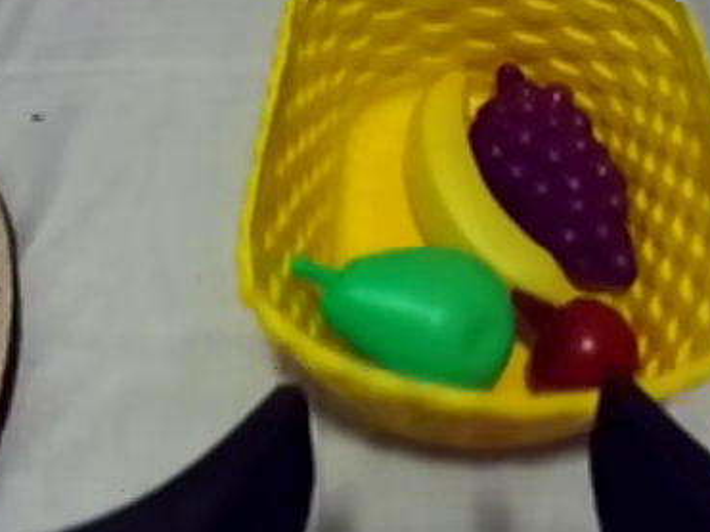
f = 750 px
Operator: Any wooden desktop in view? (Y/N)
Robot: N
Operator: Straight-line distance, the surface at (695, 119) to the small red fruit at (584, 343), in centimetres? A rough figure will do. Digits only.
Robot: 11
Operator: Guess how far the surface at (10, 339) is from the lens. Report lengths in centimetres. A rough figure will do. Digits only.
Robot: 33
Operator: Of the surface at (458, 286) and the banana, which has the smaller depth?
Robot: surface at (458, 286)
Operator: Of the two, the surface at (232, 353) and the surface at (238, 119), which is closest to the camera?
Robot: surface at (232, 353)
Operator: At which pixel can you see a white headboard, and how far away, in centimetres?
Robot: not visible
Operator: Checking: how far is the surface at (0, 437) from the yellow basket at (663, 92), in centimetres? A rough figure will do. Digits only.
Robot: 35
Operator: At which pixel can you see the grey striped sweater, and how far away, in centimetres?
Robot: not in this picture
